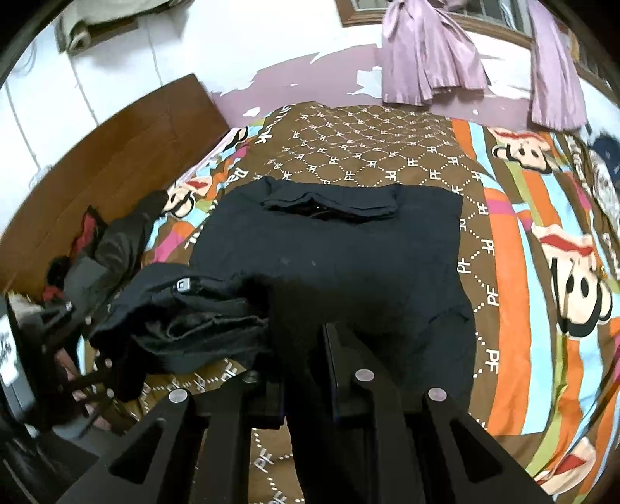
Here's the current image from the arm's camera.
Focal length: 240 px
| distance camera to the patterned bedspread @ x=504, y=271 | 28.5 cm |
| estimated depth of point x=228, y=250 | 38.4 cm |
| farther one between point x=343, y=222 and point x=491, y=386 | point x=343, y=222 |
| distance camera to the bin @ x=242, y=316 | no bin in this image |
| distance from camera to the black jacket @ x=341, y=263 | 32.5 cm |
